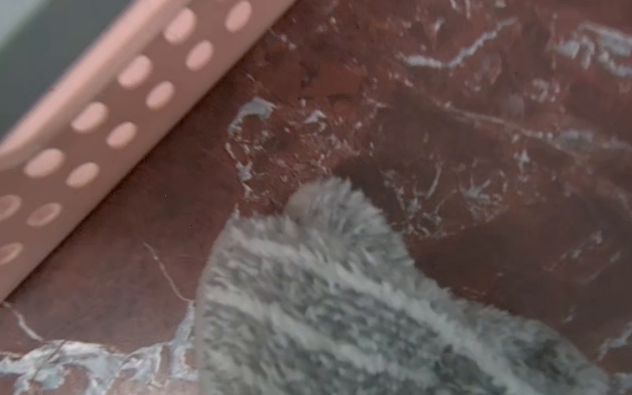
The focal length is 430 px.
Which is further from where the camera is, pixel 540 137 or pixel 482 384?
pixel 540 137

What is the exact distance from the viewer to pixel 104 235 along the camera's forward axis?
140mm

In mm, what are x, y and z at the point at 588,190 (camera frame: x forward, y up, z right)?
(133, 2, 85)

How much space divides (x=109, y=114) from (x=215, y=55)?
34 mm

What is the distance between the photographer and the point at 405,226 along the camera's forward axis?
0.135 meters

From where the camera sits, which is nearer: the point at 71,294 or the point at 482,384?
the point at 482,384

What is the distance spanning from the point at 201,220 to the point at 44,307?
0.189 ft

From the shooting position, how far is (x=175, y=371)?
132mm

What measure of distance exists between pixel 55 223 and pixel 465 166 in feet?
0.404

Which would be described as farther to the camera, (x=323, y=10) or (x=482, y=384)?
(x=323, y=10)

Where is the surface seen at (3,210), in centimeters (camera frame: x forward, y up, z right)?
(10.3, -0.3, -7.3)

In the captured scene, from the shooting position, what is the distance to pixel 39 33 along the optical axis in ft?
0.214

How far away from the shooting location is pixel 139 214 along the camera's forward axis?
140 millimetres

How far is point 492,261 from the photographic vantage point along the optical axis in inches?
5.20

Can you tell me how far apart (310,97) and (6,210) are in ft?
0.286

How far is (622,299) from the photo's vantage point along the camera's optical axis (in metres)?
0.128

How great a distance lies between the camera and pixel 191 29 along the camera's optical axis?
0.108 m

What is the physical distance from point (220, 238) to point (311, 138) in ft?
0.136

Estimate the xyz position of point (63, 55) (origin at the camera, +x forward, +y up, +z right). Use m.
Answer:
(0.071, 0.020, -0.040)

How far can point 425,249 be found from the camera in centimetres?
13.3

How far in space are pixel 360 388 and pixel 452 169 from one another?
7.5 centimetres
